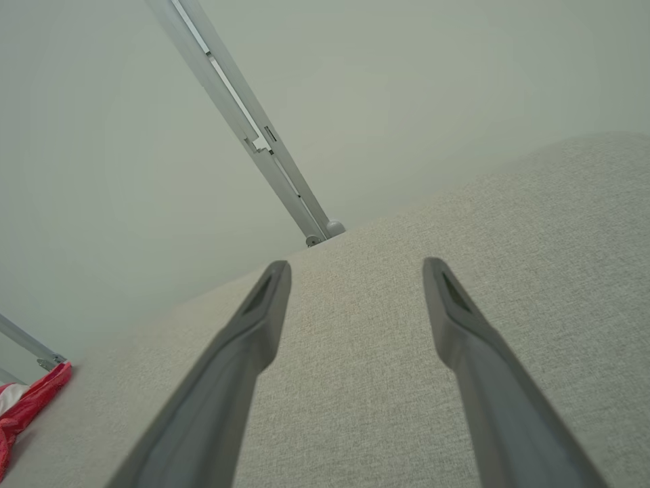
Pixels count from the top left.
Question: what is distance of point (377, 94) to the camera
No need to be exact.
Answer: The photo places point (377, 94) at a depth of 26 inches.

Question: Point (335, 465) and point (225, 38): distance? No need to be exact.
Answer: Going straight from point (335, 465) to point (225, 38) covers 27 inches.

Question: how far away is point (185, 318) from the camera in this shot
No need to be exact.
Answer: Point (185, 318) is at a depth of 20 inches.

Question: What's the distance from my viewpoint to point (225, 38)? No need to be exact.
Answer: The camera is separated from point (225, 38) by 24 inches.

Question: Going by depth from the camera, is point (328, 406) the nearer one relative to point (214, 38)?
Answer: yes

